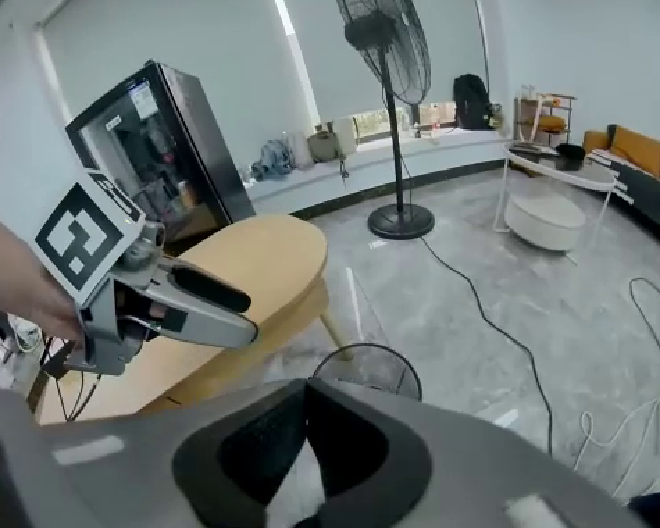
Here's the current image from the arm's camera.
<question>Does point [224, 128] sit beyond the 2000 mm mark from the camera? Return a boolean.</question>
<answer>False</answer>
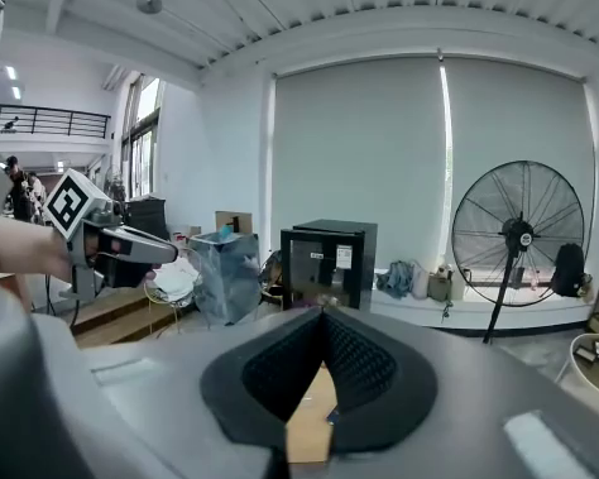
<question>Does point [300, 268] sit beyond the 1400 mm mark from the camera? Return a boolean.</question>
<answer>False</answer>
